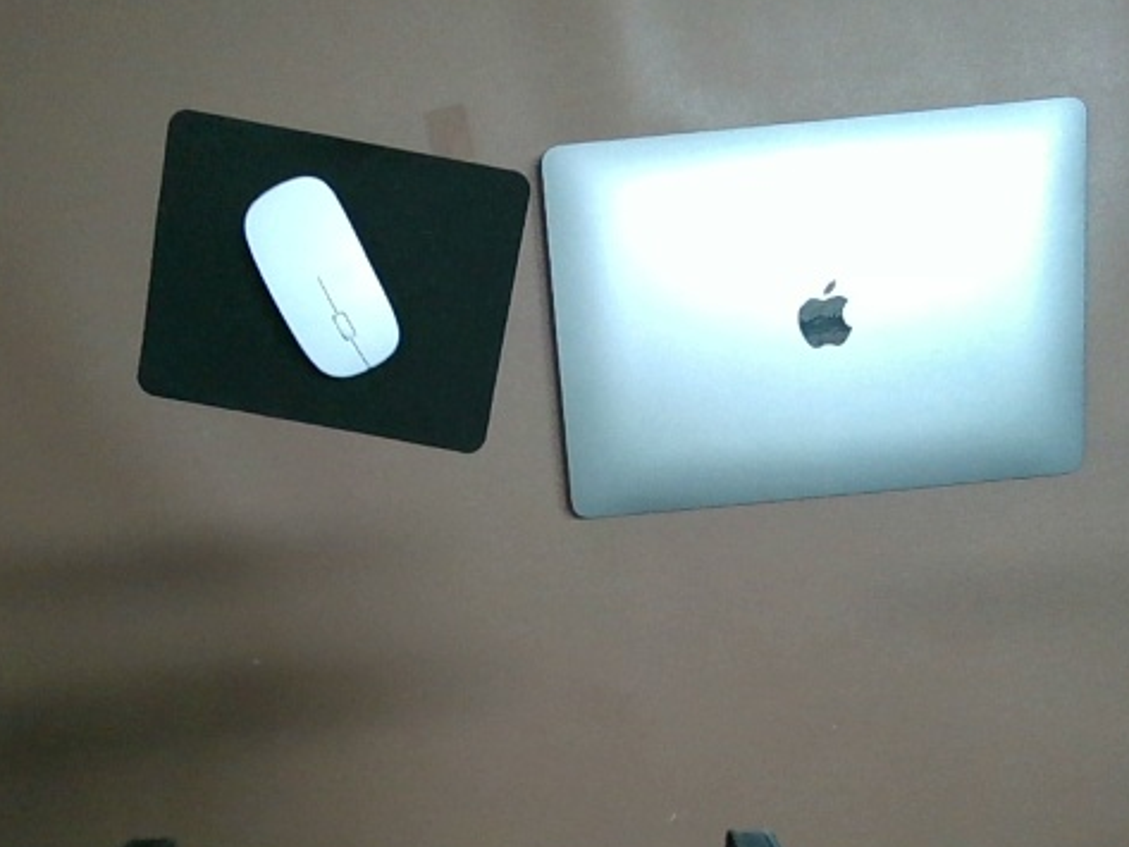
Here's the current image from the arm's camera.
[request] The laptop at [807, 306]: how wide in mm?
[reply] Roughly 209mm.
[request] Measure the laptop at [807, 306] for me, longest side. In mm, please.
[reply] It measures roughly 301mm.
